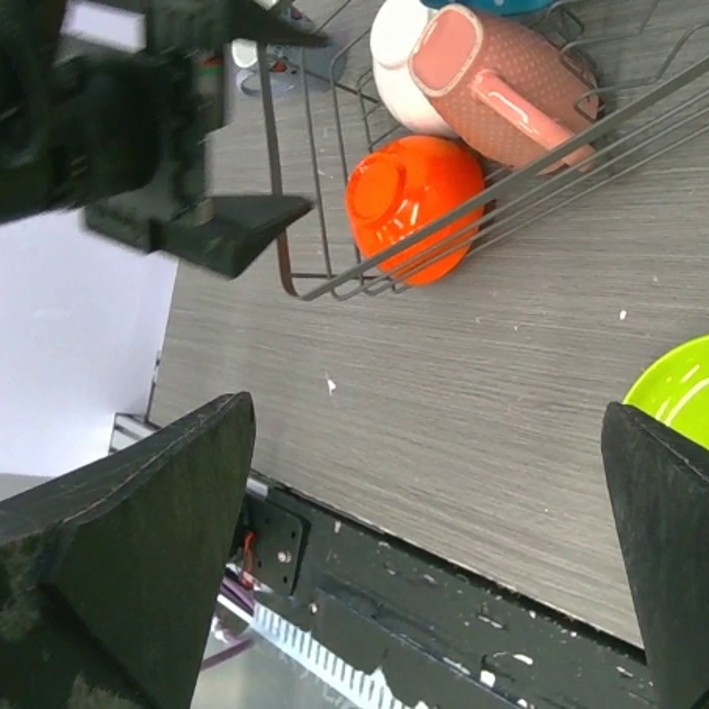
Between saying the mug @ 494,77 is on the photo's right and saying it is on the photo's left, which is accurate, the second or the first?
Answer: The first
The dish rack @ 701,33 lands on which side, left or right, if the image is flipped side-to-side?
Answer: Left
